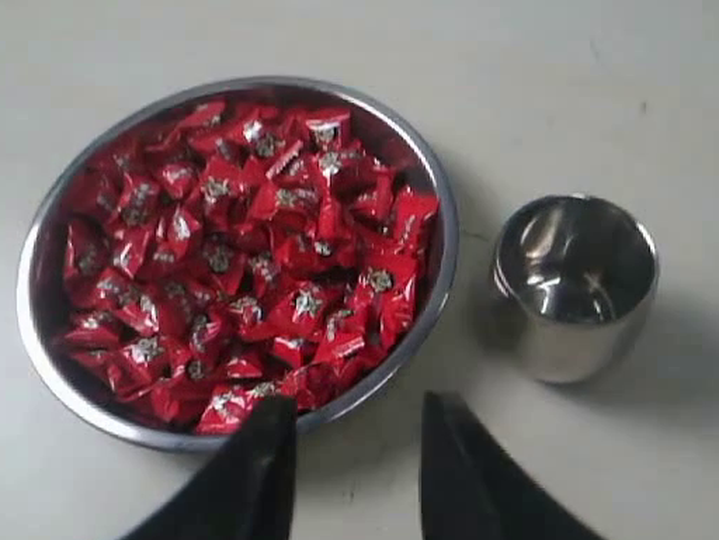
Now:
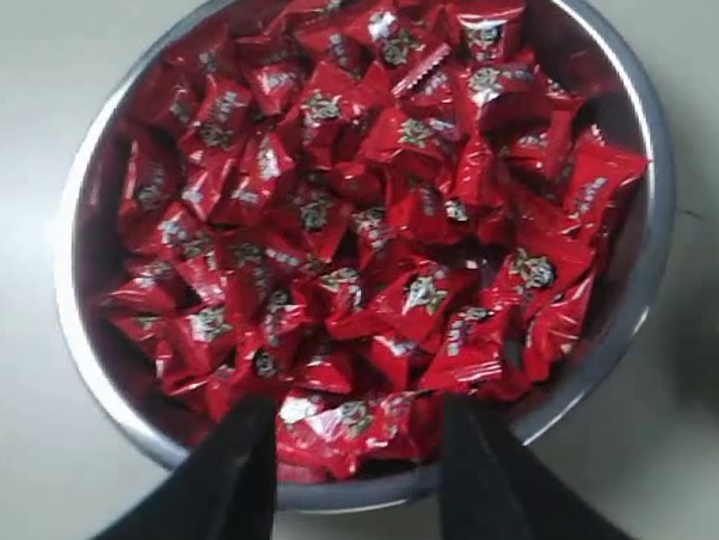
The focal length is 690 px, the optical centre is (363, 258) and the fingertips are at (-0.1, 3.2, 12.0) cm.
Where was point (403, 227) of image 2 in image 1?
[286, 260]
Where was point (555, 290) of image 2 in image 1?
[394, 289]
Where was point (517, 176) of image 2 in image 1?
[360, 221]
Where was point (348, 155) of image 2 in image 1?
[240, 219]
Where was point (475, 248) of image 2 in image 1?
[337, 274]
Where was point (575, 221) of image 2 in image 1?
[401, 245]
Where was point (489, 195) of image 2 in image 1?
[342, 231]
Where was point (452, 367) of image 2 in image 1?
[332, 348]
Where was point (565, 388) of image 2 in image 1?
[404, 344]
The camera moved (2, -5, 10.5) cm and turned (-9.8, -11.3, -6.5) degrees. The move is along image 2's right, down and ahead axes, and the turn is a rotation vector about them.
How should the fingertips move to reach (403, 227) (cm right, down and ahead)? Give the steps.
Match in image 1: (286, 260)
Lens distortion: small
With the camera's turn undone = (286, 260) rotated by (9.8, 11.3, 6.5) degrees = (430, 140)
Parallax in y = 140 - 227 = -87 px
Pixels from centre = 140 - 258 = -118 px
Depth = (focal length * move down - pixels from centre * move ahead) / parallax = (690 * (-5) - (-118) * 10.5) / (-87) = (-3450 - (-1239)) / (-87) = -2211 / (-87) = 25.4 cm
Right of the camera = (x - centre x) * depth / focal length = (403 - 363) * 25.4 / 690 = 1.5 cm
Down from the camera = (y - centre y) * depth / focal length = (227 - 258) * 25.4 / 690 = -1.1 cm
Offset = (right, down, depth) - fingertips = (1.5, -1.1, 25.4) - (-0.1, 3.2, 12.0) = (1.6, -4.3, 13.4) cm
Between the fingers? no
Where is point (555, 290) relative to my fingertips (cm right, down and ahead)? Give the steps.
Match in image 1: (394, 289)
Lens distortion: small
With the camera's turn undone = (394, 289) rotated by (9.8, 11.3, 6.5) degrees = (537, 181)
Parallax in y = 181 - 290 = -109 px
Pixels from centre = 181 - 258 = -77 px
Depth = (focal length * move down - pixels from centre * move ahead) / parallax = (690 * (-5) - (-77) * 10.5) / (-109) = (-3450 - (-808.5)) / (-109) = -2641.5 / (-109) = 24.2 cm
Right of the camera = (x - centre x) * depth / focal length = (555 - 363) * 24.2 / 690 = 6.7 cm
Down from the camera = (y - centre y) * depth / focal length = (290 - 258) * 24.2 / 690 = 1.1 cm
Offset = (right, down, depth) - fingertips = (6.7, 1.1, 24.2) - (-0.1, 3.2, 12.0) = (6.8, -2.1, 12.2) cm
Between the fingers? no
